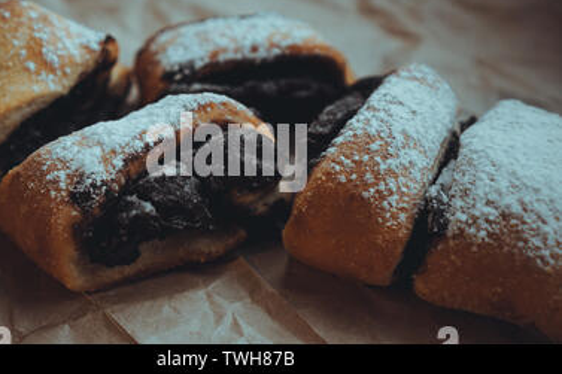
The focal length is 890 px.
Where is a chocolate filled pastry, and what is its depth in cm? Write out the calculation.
Location: (128, 198)
Endpoints: (3, 231), (272, 142)
Apparent size = √((272 − 3)² + (231 − 142)²) = 283 px
Real size ≈ 6.8 cm
Distance = focal length × real size ÷ apparent size = 890 × 6.8 ÷ 283 = 21.4 cm
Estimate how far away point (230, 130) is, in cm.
22.6
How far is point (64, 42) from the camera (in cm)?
24.8
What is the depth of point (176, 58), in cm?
25.3
